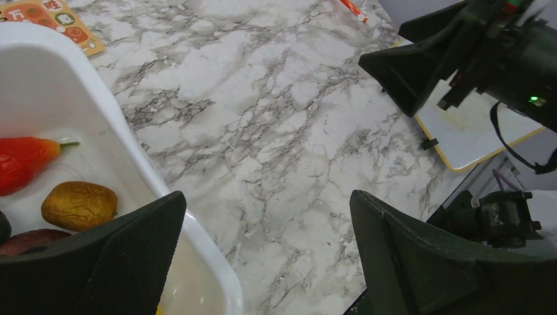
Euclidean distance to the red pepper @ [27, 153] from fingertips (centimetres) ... 29
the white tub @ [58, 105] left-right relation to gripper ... left
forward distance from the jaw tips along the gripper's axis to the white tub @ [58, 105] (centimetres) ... 16
